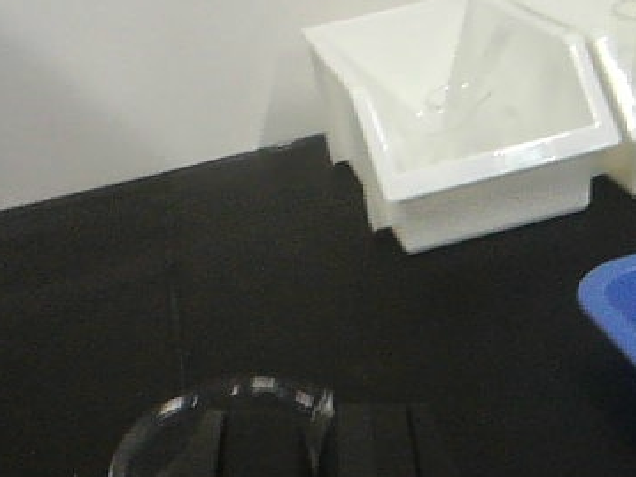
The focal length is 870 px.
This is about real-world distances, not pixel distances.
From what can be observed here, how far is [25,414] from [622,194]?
0.41 m

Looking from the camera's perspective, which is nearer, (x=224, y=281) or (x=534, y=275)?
(x=534, y=275)

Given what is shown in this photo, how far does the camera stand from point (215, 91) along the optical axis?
78.9cm

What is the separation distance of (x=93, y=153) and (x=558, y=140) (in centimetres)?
42.7

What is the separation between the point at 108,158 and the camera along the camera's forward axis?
799mm

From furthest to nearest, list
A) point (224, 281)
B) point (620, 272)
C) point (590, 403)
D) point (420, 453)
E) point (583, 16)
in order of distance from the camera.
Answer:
1. point (583, 16)
2. point (224, 281)
3. point (620, 272)
4. point (590, 403)
5. point (420, 453)

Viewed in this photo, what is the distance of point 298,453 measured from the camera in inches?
4.06

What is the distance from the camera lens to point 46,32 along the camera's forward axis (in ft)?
2.44

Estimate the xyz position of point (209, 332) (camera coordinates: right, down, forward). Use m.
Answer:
(-0.067, 0.059, 0.547)

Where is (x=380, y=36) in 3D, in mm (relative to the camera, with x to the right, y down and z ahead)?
(52, -167, 729)

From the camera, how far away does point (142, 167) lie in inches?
31.78

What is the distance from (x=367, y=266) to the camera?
58.2cm

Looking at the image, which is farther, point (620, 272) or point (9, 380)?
point (9, 380)

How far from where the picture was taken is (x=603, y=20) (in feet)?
2.46

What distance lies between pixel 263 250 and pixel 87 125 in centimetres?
24.9

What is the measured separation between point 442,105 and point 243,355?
1.057ft

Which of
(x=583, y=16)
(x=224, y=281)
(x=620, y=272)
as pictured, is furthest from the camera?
(x=583, y=16)

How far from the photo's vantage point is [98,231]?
0.71 m

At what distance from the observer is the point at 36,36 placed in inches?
29.23

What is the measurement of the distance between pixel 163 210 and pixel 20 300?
14.7cm

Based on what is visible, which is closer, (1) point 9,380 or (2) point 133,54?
(1) point 9,380

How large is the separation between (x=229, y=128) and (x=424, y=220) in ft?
0.95

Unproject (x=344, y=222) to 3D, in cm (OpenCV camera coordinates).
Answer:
(2.0, -1.2, 64.8)
